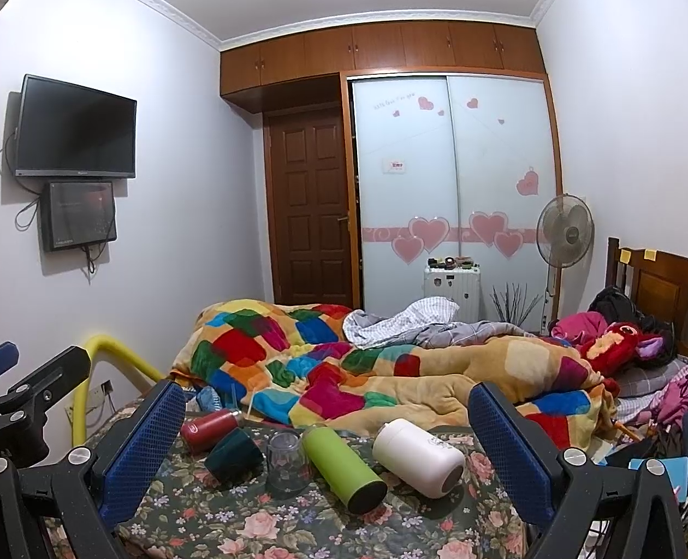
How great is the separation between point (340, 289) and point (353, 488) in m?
2.745

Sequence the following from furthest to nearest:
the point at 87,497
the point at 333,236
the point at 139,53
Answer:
the point at 333,236
the point at 139,53
the point at 87,497

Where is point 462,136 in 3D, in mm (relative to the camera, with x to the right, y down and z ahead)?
(839, -1005, 2122)

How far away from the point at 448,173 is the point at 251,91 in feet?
5.469

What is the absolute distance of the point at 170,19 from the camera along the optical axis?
5.121 ft

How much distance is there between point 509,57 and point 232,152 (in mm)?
2382

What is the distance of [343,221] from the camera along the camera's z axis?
3008 mm

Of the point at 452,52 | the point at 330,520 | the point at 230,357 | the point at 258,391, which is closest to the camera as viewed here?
the point at 330,520

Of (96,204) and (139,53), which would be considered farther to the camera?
(139,53)

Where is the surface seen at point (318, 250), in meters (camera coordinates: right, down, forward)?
(-0.239, -0.270, 3.114)

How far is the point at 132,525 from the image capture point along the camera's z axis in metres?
0.336

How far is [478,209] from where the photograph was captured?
7.209ft

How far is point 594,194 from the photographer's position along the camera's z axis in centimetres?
155.8

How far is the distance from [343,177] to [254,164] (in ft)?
2.933

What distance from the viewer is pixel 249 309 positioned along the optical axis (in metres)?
1.255

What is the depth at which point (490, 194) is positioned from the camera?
215.8 centimetres

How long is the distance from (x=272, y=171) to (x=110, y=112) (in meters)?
1.918

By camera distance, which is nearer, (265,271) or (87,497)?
(87,497)

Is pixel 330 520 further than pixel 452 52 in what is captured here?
No

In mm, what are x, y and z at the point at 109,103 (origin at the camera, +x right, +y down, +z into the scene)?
(-1125, -878, 1188)

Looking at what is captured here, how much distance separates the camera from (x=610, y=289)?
119.3cm

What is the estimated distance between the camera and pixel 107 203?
4.185 ft

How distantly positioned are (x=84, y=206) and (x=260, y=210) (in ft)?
6.789
